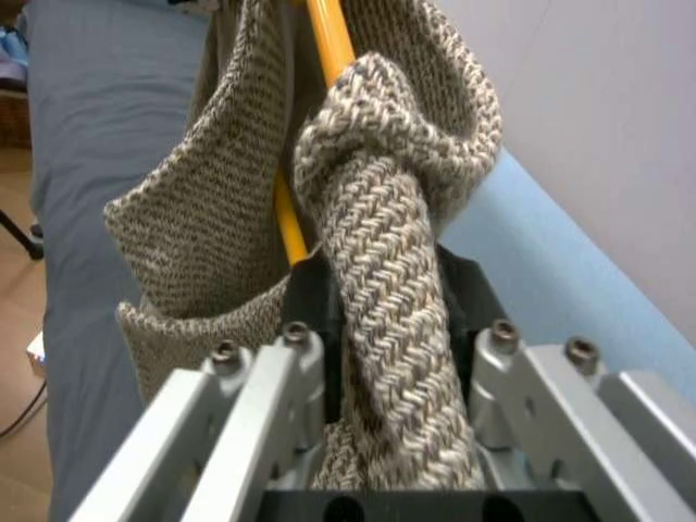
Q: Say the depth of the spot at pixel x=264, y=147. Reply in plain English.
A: The spot at pixel x=264, y=147 sits 14.6 cm from the camera.
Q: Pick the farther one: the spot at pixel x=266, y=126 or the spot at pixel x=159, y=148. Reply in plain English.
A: Between the spot at pixel x=266, y=126 and the spot at pixel x=159, y=148, the more distant from the lens is the spot at pixel x=159, y=148.
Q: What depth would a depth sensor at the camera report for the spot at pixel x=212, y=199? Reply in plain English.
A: From where the picture was taken, the spot at pixel x=212, y=199 is about 14.9 cm away.
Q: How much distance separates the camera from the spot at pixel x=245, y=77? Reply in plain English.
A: The spot at pixel x=245, y=77 sits 13.4 cm from the camera.
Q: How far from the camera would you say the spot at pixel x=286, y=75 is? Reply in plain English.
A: From the lens, the spot at pixel x=286, y=75 is about 14.1 cm away.
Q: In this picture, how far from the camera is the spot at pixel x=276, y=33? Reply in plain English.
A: The z-distance from the camera to the spot at pixel x=276, y=33 is 13.3 cm.
